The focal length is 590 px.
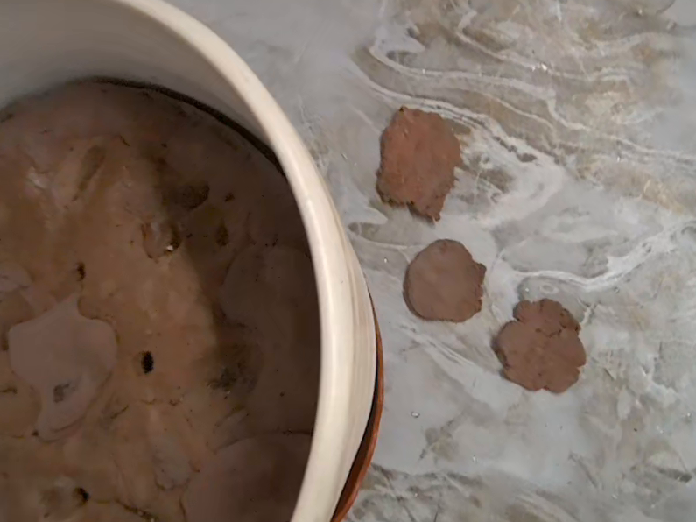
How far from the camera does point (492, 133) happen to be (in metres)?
0.32

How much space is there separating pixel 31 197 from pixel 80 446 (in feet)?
0.27

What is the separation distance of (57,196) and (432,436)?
0.20 m

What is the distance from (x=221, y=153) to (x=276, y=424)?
0.09 m

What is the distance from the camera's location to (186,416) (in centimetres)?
20.0

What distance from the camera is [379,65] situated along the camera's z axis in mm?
326

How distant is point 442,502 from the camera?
295mm

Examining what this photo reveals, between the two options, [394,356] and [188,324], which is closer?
[188,324]

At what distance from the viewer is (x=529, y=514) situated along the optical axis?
11.44 inches

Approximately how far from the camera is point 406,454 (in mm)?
300

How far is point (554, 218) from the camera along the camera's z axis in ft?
1.00

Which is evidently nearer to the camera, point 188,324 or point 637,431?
point 188,324

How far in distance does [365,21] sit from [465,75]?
6.4cm

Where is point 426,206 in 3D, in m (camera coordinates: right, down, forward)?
(0.042, -0.027, 0.309)

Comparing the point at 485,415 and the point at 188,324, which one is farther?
the point at 485,415

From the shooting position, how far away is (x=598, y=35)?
0.32 m

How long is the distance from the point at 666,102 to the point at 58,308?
30.3cm

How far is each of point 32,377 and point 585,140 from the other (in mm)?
274

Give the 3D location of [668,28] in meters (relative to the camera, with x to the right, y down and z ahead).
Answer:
(0.174, -0.118, 0.311)

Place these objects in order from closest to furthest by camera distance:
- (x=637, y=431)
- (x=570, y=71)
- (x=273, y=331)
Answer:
(x=273, y=331), (x=637, y=431), (x=570, y=71)

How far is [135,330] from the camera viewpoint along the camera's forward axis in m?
0.21

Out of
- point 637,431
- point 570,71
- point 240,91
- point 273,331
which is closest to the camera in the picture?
point 240,91

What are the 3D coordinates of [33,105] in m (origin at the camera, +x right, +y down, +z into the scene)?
(-0.112, -0.052, 0.212)
